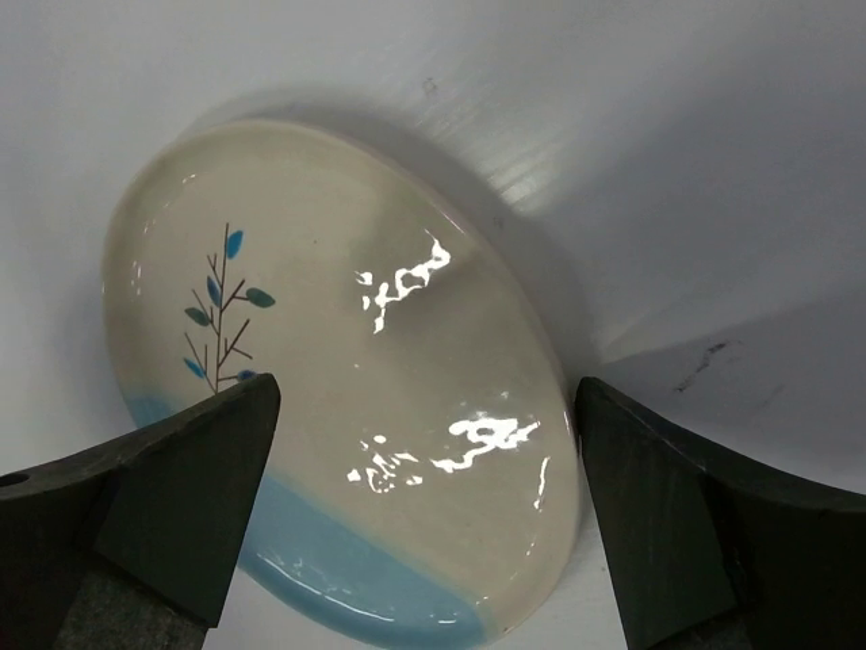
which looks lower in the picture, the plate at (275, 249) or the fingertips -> The fingertips are lower in the picture.
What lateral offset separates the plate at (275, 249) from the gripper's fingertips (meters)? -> From here, 0.05 m to the left.
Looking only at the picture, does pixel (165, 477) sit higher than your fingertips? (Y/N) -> N.
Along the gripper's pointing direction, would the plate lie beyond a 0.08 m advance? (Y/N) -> N
